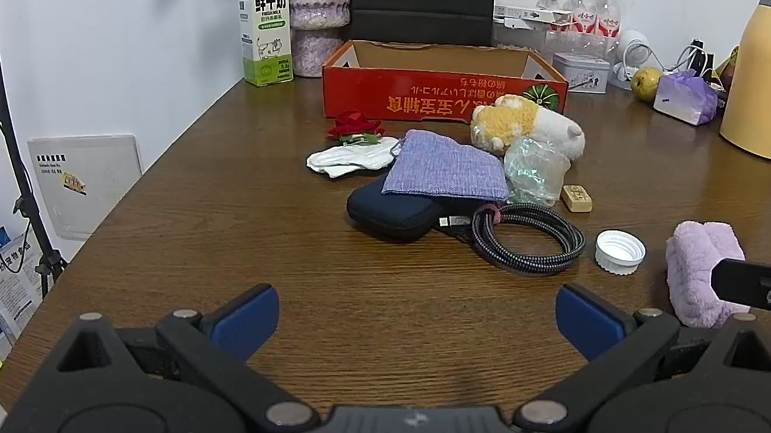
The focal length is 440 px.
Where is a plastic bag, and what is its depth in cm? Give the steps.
Position in the image: (534, 169)
Endpoints: (523, 201), (544, 142)
Span in pixels = √((544 - 523)² + (201 - 142)²) = 63 px
Physical span ≈ 5.4 cm
Distance from the camera = focal length × physical span / span in pixels = 440 × 5.4 / 63 = 37.7 cm
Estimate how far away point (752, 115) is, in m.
0.548
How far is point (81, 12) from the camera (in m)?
0.751
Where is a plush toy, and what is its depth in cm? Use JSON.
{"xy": [515, 116], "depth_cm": 47.5}
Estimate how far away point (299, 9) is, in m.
0.704
